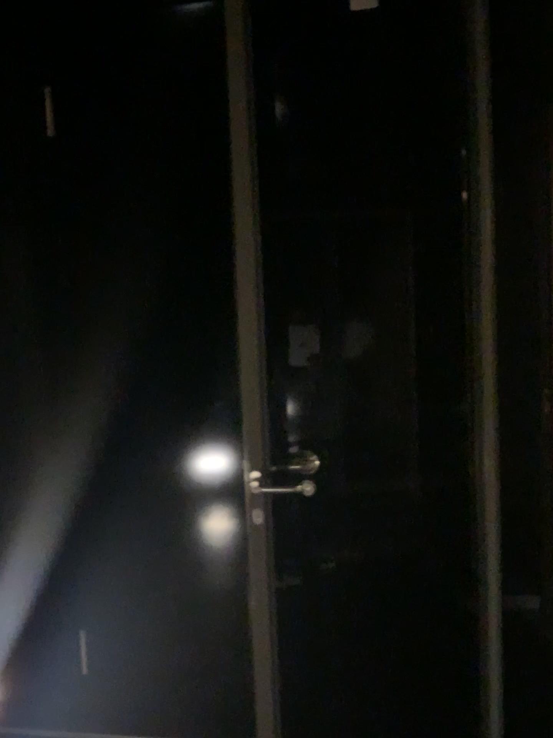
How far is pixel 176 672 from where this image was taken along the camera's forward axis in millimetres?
2143

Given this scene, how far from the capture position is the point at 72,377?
2133mm

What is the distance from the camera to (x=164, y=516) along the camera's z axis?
211 centimetres

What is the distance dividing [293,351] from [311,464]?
36 cm

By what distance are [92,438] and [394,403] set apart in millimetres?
1031

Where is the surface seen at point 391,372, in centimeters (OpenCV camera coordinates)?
(37, 3, 196)

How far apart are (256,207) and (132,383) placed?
2.43ft

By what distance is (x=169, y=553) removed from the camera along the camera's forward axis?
2119 mm

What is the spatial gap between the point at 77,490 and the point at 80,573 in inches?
11.8

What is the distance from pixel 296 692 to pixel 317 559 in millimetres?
462

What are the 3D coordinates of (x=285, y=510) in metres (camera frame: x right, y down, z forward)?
(0.03, 0.49, 2.03)

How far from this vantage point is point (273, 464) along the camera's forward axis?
6.35 ft

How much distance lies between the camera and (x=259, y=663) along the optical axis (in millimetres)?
2018

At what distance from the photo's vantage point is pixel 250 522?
185 cm

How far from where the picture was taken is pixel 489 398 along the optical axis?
1875 millimetres

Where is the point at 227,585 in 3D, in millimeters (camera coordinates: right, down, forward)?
(-161, 755, 2090)

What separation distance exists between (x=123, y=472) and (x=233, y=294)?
73cm

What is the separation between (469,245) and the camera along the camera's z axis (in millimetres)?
1768
